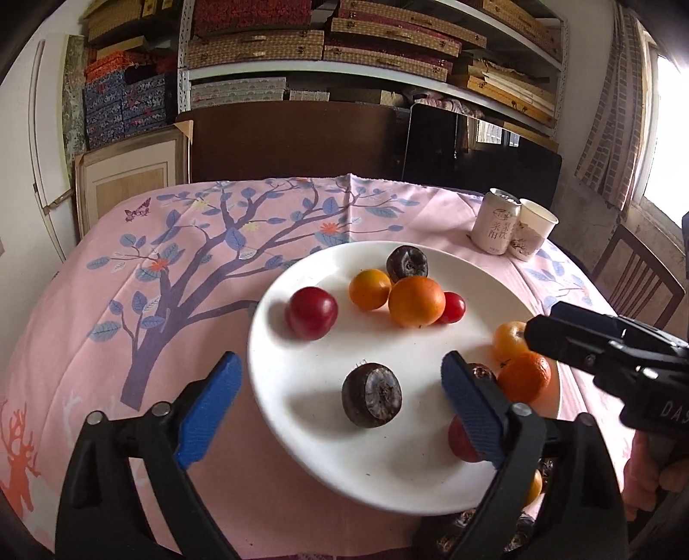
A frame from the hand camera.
**Let me know the depth of the white plate seen at x=310, y=448.**
12.3 cm.

**camera to the dark chestnut seen at x=371, y=394 distance pls**
14.8 cm.

**What's the as-the-crow-flies distance from the dark chestnut seen at x=371, y=394 to the surface at x=291, y=375?**
6.0 cm.

**Could you estimate how much farther the surface at x=217, y=129 is from the camera than the surface at x=291, y=375?**
65.6 cm.

**From this vantage point, how far off is the surface at x=549, y=286?**
30.3 cm.

**How far off is the surface at x=175, y=132 from whoever took this picture?**
75.0 cm.

**How far does the surface at x=447, y=436 lie from the point of view of this shot?**
15.0 cm.

**What's the 3D distance the white plate seen at x=310, y=448 to the surface at x=175, y=132?**
110.8 cm.

